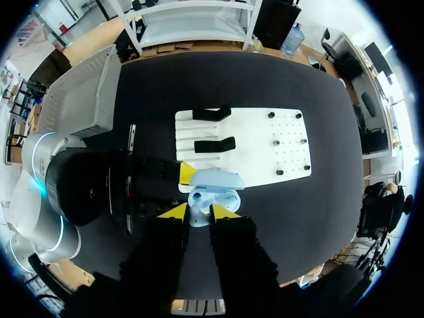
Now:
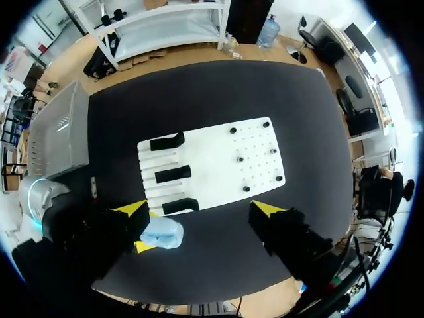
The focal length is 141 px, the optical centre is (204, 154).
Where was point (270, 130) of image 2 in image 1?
[301, 121]
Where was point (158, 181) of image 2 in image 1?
[196, 151]
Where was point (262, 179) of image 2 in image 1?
[293, 165]
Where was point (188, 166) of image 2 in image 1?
[233, 138]
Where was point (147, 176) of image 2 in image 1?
[182, 147]
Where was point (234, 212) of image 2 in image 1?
[265, 195]
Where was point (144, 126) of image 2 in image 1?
[183, 97]
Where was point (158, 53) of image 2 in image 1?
[183, 45]
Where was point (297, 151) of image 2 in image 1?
[322, 146]
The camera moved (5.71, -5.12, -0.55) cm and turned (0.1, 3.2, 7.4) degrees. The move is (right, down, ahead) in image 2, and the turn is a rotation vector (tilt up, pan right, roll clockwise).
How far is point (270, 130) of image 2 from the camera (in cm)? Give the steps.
Match in image 1: (301, 121)
Lens distortion: too large to triangulate
Depth ≈ 28.8 cm
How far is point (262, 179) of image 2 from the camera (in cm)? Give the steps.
Match in image 1: (293, 165)
Lens distortion: too large to triangulate
Depth ≈ 27.3 cm
